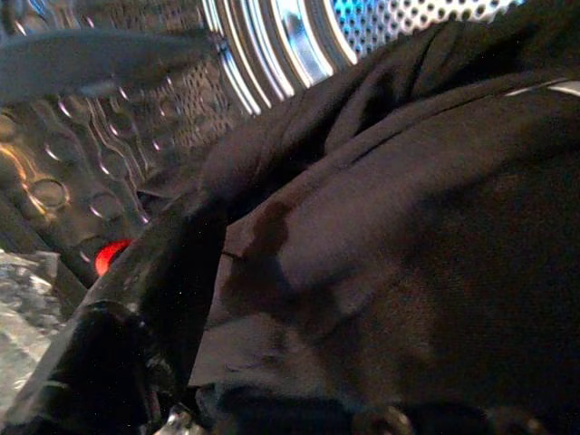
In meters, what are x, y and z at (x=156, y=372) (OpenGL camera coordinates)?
(-0.023, -0.028, -0.064)

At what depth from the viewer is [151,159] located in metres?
0.41

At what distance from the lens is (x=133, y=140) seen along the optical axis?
0.40 meters

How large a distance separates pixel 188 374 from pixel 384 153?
0.225 ft

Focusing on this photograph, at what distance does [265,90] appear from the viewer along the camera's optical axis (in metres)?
0.49

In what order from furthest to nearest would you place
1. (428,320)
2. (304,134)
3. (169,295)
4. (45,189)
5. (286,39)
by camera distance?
(286,39), (45,189), (304,134), (428,320), (169,295)

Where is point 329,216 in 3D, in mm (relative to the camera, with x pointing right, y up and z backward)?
(11, -1, -96)

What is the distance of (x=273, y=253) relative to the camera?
10.5cm

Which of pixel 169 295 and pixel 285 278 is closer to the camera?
pixel 169 295

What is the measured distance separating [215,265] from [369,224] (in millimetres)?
39

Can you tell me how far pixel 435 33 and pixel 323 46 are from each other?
39.7 cm

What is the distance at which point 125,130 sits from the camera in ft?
1.30

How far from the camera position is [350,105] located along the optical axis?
108 mm

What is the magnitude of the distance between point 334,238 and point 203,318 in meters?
0.04

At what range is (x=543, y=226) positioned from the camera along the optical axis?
0.254ft

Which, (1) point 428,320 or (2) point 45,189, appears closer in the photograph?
(1) point 428,320

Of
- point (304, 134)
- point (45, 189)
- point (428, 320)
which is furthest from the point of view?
point (45, 189)

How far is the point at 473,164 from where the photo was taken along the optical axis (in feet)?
0.26

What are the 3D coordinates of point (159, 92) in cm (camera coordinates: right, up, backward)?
(-16.0, 14.7, -44.8)

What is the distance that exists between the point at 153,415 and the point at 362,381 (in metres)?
0.05

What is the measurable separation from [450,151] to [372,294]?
0.04m

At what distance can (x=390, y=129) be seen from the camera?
3.77 inches
